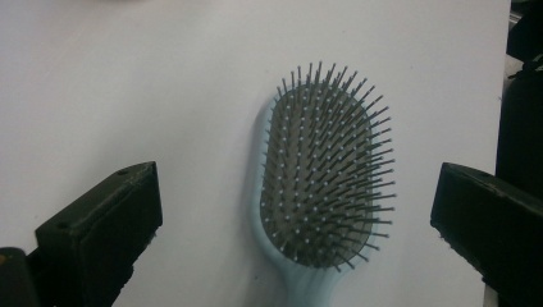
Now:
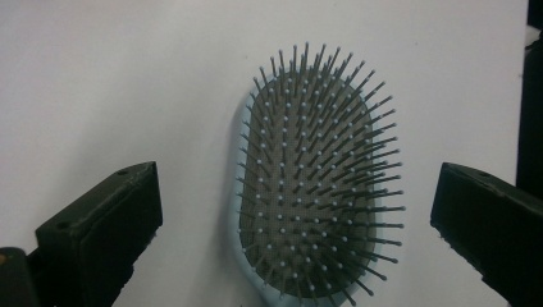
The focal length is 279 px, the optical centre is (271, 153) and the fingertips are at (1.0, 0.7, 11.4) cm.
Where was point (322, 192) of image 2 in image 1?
[328, 192]
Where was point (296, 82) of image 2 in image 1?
[310, 92]
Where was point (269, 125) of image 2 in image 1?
[288, 125]
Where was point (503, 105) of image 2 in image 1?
[485, 122]
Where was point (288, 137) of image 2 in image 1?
[304, 134]
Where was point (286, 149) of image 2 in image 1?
[301, 143]
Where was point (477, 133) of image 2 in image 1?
[462, 144]
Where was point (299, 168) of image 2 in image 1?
[311, 171]
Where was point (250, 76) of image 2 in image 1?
[272, 85]
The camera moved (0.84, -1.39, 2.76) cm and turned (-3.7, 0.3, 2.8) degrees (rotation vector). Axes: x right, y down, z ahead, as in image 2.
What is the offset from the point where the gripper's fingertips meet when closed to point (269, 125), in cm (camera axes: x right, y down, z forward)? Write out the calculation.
Match in image 1: (288, 125)
Lens distortion: small
Without the rotation = (288, 125) rotated by (3.7, -0.3, -2.8) degrees = (285, 106)
Parallax in y = 106 - 125 = -19 px
Pixels from centre = 106 - 153 = -47 px
Depth = (focal length × move down - pixels from centre × move ahead) / parallax = (279 × (-1.39) - (-47) × 2.76) / (-19) = (-387.81 - (-129.72)) / (-19) = -258.09 / (-19) = 13.6 cm
Right of the camera = (x - centre x) × depth / focal length = (269 - 271) × 13.6 / 279 = -0.1 cm
Down from the camera = (y - centre y) × depth / focal length = (125 - 153) × 13.6 / 279 = -1.4 cm
From the fingertips = (right, down, depth) - fingertips = (-0.1, -1.4, 13.6) - (1.0, 0.7, 11.4) = (-1.1, -2.1, 2.2) cm
Between the fingers? no
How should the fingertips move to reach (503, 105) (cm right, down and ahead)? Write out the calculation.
Match in image 1: (485, 122)
Lens distortion: small
Without the rotation = (485, 122) rotated by (3.7, -0.3, -2.8) degrees = (483, 93)
Parallax in x = 483 - 503 = -20 px
Pixels from centre = 483 - 271 = 212 px
Depth = (focal length × move right - pixels from centre × move ahead) / parallax = (279 × 0.84 - 212 × 2.76) / (-20) = (234.36 - 585.12) / (-20) = -350.76 / (-20) = 17.5 cm
Right of the camera ≈ 14.7 cm
Down from the camera ≈ -3.1 cm
From the fingertips = (right, down, depth) - fingertips = (14.7, -3.1, 17.5) - (1.0, 0.7, 11.4) = (13.7, -3.8, 6.1) cm
Between the fingers? no
